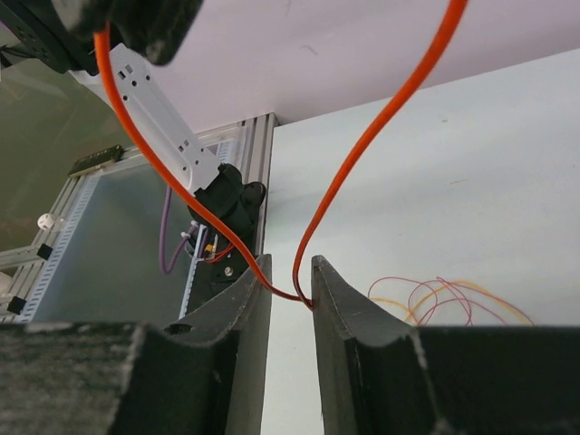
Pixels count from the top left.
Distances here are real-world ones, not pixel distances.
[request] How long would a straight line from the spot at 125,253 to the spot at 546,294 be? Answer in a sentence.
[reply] The estimated distance from the spot at 546,294 to the spot at 125,253 is 0.68 meters.
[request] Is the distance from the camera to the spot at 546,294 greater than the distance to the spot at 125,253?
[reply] no
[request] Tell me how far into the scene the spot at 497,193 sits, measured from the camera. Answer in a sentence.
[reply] The z-distance from the camera to the spot at 497,193 is 0.50 meters.
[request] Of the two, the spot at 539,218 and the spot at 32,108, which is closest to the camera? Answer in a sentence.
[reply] The nearer to the camera, of the spot at 539,218 and the spot at 32,108, is the spot at 539,218.
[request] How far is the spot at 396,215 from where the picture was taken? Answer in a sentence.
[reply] The spot at 396,215 has a depth from the camera of 0.54 meters.
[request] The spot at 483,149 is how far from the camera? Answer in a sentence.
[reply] The camera is separated from the spot at 483,149 by 0.55 meters.
